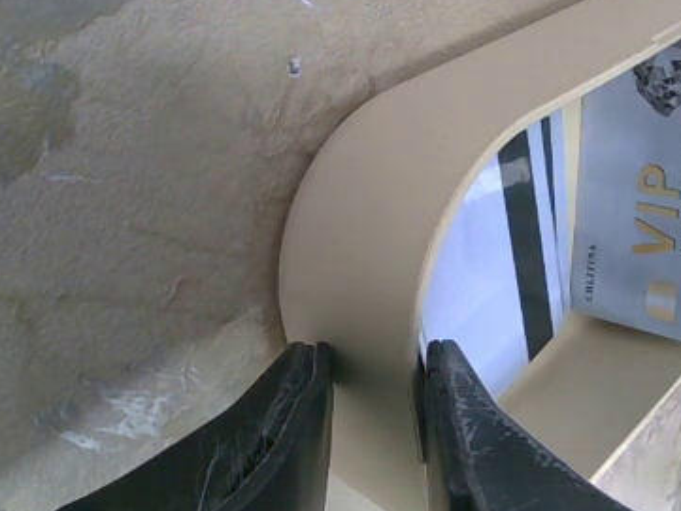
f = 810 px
the spot at column 180, row 419 distance from lens: 16.0 centimeters
the spot at column 266, row 136 depth from viewpoint: 15.6 centimeters
the spot at column 366, row 479 camera distance: 16.2 centimeters
depth to the spot at column 631, row 181: 21.4 centimeters
measured distance the spot at column 4, row 142 to the spot at column 180, row 419: 6.3 centimeters
sensor-to-spot at column 234, row 148 distance: 15.1 centimeters
